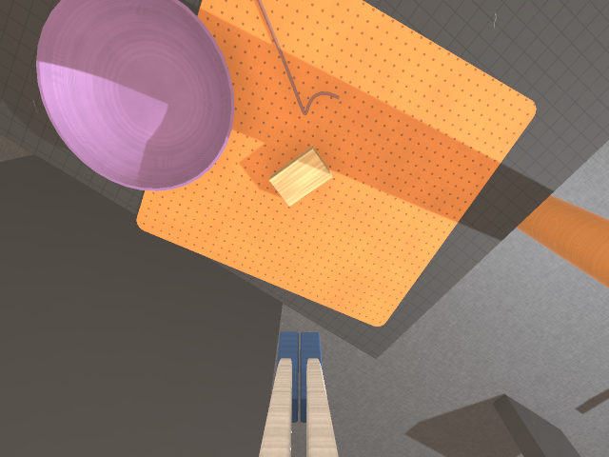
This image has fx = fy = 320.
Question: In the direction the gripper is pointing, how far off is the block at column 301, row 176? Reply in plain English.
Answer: About 0.254 m, forward only.

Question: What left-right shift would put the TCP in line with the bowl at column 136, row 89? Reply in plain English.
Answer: 0.176 m left or so.

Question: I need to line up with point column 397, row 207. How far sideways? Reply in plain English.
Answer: Something like 0.118 m right.

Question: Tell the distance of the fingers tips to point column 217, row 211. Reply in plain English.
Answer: Point column 217, row 211 is 0.301 m away.

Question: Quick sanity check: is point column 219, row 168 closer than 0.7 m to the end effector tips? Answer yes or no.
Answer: yes

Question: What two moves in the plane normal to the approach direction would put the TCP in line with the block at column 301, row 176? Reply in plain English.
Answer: The move is 0.000 m right and 0.009 m up.

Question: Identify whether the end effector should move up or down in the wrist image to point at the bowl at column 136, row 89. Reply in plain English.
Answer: Go up.

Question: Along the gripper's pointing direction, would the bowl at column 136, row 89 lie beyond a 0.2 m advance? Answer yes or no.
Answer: yes

